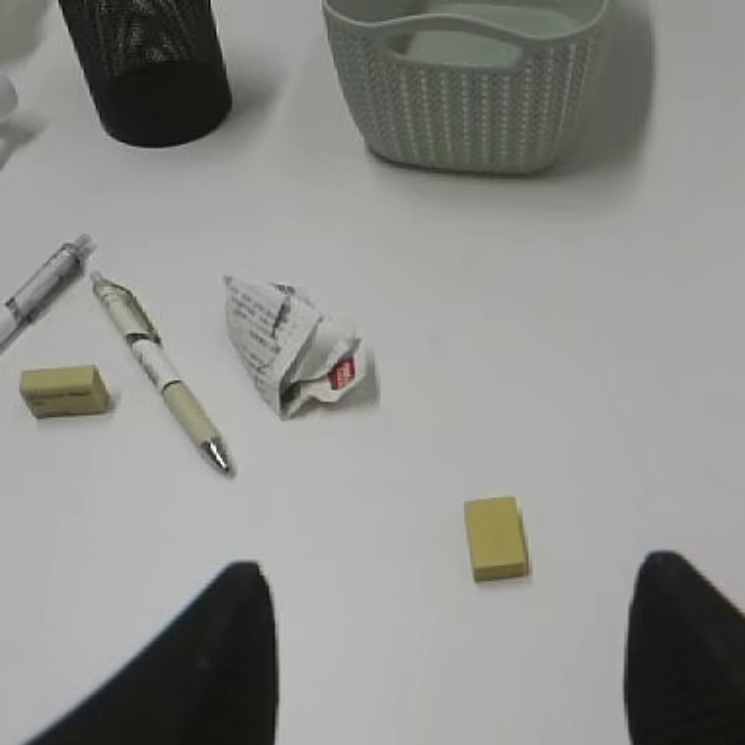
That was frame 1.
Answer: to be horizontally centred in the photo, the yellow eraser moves left.
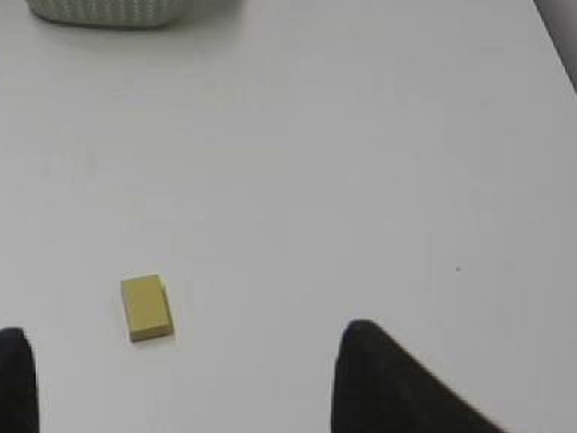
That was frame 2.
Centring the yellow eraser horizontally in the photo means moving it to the right.
